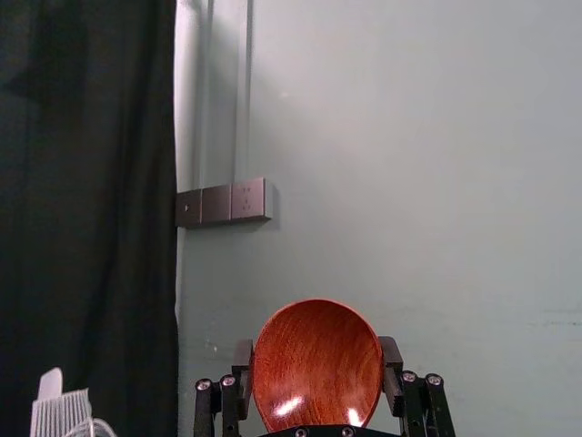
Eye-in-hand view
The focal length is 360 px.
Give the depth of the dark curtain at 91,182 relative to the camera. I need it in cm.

Estimated at 78.6 cm.

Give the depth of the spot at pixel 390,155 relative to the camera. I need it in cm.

Estimated at 69.6 cm.

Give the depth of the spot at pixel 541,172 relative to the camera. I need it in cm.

Estimated at 57.6 cm.

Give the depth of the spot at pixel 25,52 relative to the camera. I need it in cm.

Estimated at 72.6 cm.

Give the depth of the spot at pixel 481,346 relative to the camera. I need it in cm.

Estimated at 57.7 cm.

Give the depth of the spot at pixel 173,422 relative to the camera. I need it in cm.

Estimated at 80.5 cm.

